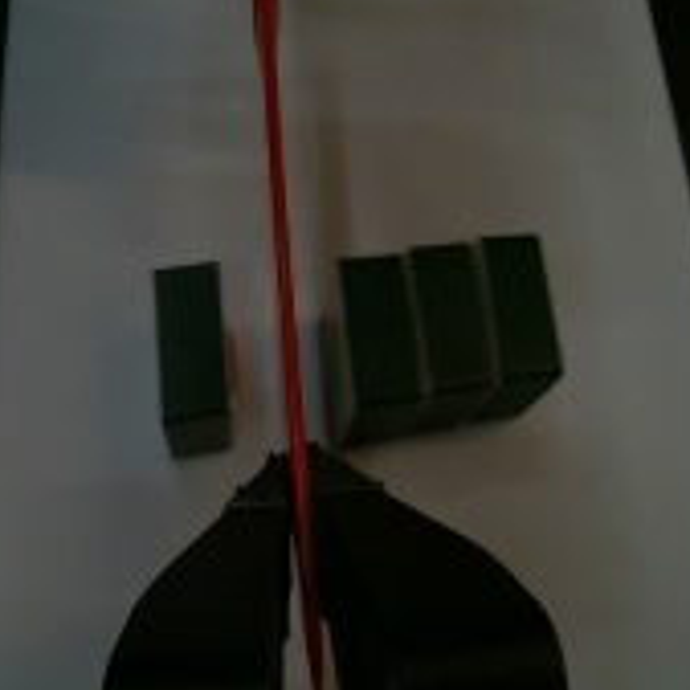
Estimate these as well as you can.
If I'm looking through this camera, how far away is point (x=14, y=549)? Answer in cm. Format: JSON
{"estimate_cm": 18.4}
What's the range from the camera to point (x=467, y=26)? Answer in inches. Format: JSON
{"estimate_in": 10.3}
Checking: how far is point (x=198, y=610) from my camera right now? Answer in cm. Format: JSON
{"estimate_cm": 7.9}
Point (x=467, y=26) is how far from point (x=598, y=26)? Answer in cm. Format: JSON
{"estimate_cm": 5.6}
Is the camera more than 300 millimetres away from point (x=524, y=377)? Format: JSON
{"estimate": false}
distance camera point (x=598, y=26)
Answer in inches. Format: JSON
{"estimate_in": 10.7}
